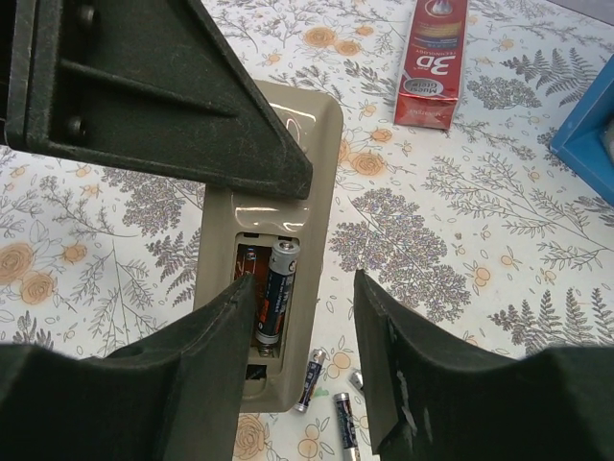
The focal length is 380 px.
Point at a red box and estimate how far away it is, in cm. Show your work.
Pixel: (432, 71)
Edge pixels: (404, 58), (462, 66)
Span in pixels = sqrt((462 - 404)**2 + (66 - 58)**2) = 59 px
Real span ~ 5.6 cm
Depth = focal length * real span / span in pixels = 380 * 5.6 / 59 = 36.1 cm
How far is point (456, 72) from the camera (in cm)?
35.7
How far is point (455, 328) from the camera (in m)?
0.279
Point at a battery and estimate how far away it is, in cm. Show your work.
Pixel: (318, 355)
Edge pixels: (299, 411), (320, 348)
Span in pixels = sqrt((320 - 299)**2 + (411 - 348)**2) = 66 px
Real span ~ 4.4 cm
Depth = focal length * real span / span in pixels = 380 * 4.4 / 66 = 25.3 cm
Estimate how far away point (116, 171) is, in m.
0.370
